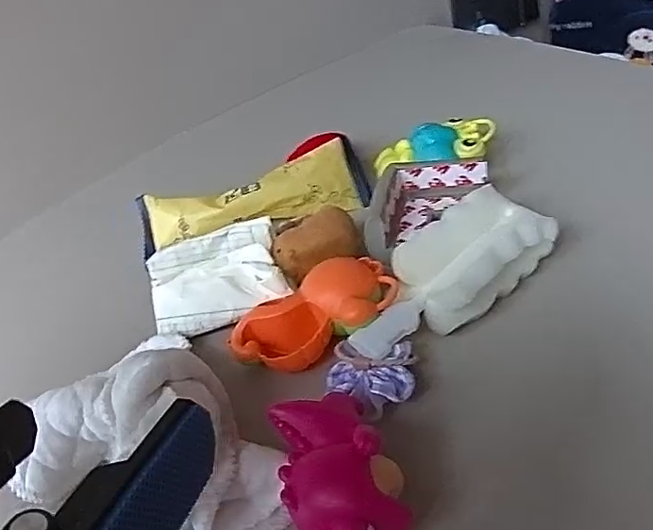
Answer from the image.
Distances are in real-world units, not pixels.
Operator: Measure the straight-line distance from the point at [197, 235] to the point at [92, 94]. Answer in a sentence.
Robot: A straight line from the point at [197, 235] to the point at [92, 94] would be 8.5 inches long.
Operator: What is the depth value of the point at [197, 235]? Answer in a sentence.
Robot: The picture puts the point at [197, 235] at a depth of 13.4 inches.
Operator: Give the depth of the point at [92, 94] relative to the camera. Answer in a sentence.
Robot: In camera coordinates, the point at [92, 94] has a depth of 18.0 inches.
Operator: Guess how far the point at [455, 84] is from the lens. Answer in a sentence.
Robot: Seen from the camera, the point at [455, 84] lies at a depth of 19.0 inches.
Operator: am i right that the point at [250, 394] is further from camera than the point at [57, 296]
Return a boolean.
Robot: False
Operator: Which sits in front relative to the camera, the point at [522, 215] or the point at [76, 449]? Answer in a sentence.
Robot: Checking the point at [522, 215] against the point at [76, 449], the one with less depth is the point at [76, 449].
